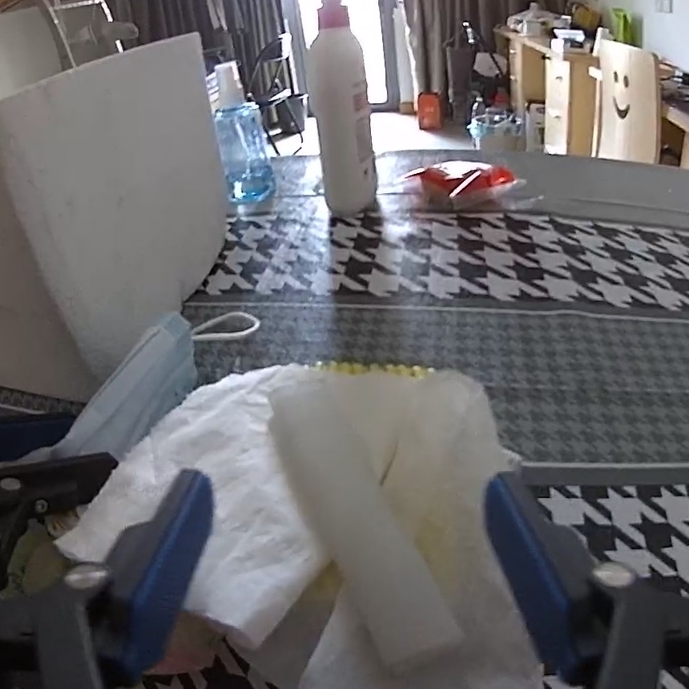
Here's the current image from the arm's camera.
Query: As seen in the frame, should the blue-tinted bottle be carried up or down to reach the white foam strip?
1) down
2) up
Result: 1) down
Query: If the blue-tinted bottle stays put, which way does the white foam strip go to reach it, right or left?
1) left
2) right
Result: 1) left
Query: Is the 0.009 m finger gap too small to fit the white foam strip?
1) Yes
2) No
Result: 1) Yes
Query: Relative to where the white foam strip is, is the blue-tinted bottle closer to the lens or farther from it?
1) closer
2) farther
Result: 2) farther
